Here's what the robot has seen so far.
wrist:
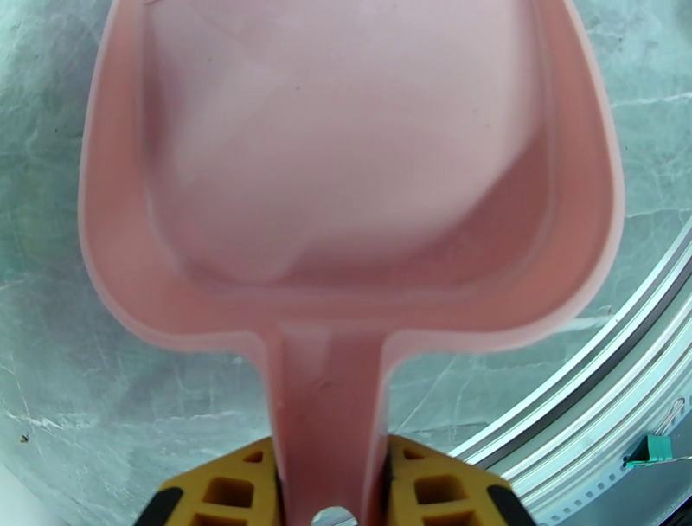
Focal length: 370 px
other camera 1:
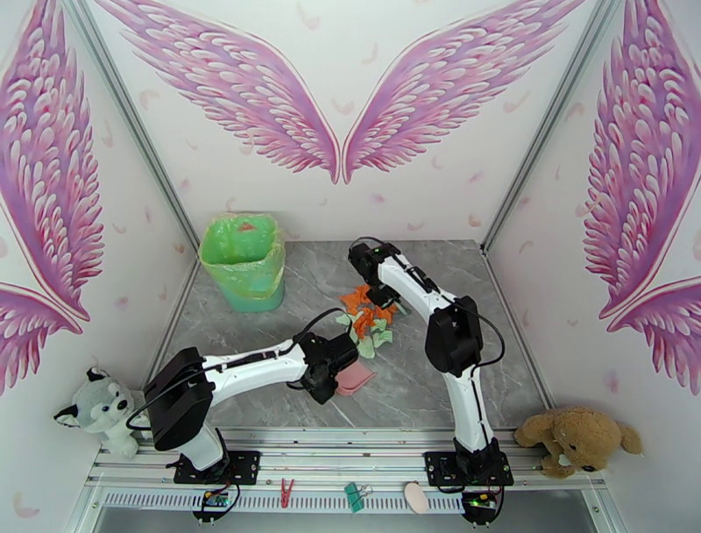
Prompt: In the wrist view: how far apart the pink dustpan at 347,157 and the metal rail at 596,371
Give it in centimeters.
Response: approx 15.5 cm

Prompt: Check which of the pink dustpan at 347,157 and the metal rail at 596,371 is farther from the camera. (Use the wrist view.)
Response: It's the metal rail.

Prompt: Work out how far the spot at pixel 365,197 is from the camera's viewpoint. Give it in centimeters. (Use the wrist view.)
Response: Roughly 9.7 cm.

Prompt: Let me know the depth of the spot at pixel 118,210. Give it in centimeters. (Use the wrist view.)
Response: It's 8.6 cm away.

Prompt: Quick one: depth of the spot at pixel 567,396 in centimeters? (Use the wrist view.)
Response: Estimated at 14.3 cm.

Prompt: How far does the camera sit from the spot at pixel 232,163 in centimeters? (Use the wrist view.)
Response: The spot at pixel 232,163 sits about 9.8 cm away.

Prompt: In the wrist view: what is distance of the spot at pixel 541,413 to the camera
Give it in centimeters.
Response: The depth is 14.7 cm.

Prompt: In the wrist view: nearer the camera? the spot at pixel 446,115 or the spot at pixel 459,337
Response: The spot at pixel 459,337 is closest.

